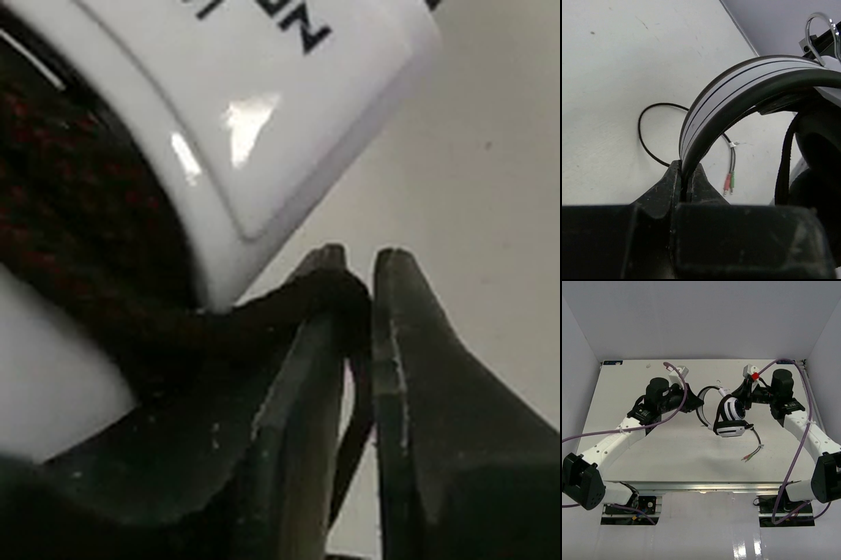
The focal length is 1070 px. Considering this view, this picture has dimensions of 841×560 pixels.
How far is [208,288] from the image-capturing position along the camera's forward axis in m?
0.10

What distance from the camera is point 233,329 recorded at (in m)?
0.11

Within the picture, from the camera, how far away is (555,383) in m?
0.10

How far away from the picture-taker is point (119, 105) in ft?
0.31

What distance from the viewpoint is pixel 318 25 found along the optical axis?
0.337 ft

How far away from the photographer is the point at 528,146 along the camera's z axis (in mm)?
450

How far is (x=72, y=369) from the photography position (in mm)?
96

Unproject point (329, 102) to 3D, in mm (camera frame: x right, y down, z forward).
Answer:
(5, -18, 105)

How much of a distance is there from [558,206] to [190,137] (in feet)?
1.18

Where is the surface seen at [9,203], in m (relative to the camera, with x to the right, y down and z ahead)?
(-0.022, -0.007, 0.092)

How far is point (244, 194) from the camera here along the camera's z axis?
0.334 ft

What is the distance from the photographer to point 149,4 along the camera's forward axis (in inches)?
3.73

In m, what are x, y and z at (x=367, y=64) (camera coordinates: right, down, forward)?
(0.009, -0.022, 0.106)
